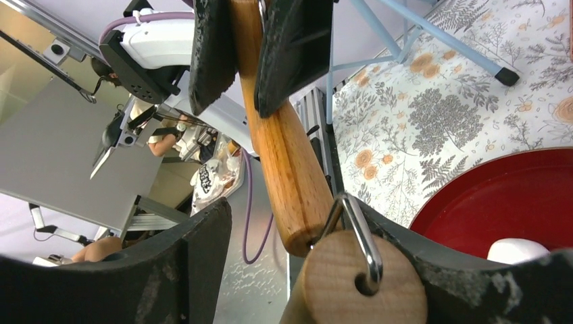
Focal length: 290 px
A robot reported the wooden roller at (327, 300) as the less distant object compared with the wooden rolling pin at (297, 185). Was that report accurate?
Yes.
After a quarter turn clockwise of the image, which of the wooden rolling pin or the wooden roller lies closer to the right edge?
The wooden rolling pin.
If the camera focused exactly on the wooden rolling pin, would the wooden roller be blurred because it lies behind the focus or in front of the focus?
In front of the focus.
Would the horizontal pixel coordinate of the centre be larger than that of the round red plate at (508, 200)?
No.
Treating the image as a 2D array with row 0 at the bottom, is the wooden roller in a higher-numbered row than the wooden rolling pin?
No.
